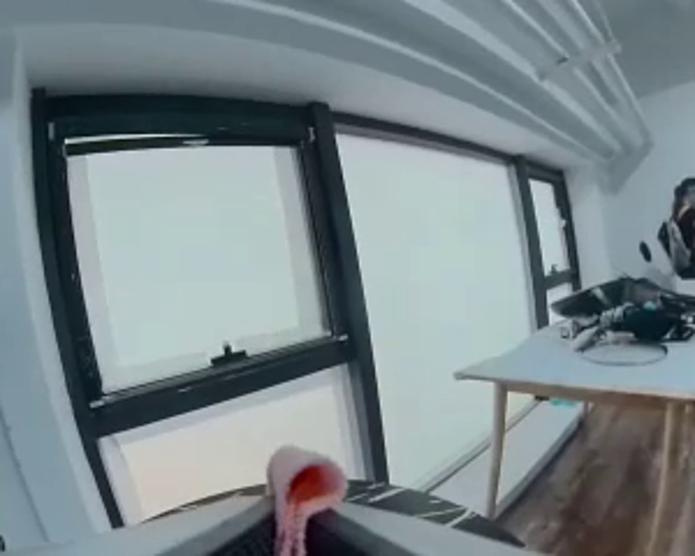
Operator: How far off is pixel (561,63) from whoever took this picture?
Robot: 1.51 metres
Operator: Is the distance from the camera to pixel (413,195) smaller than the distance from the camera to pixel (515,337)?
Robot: Yes
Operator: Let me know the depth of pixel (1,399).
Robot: 0.39 metres
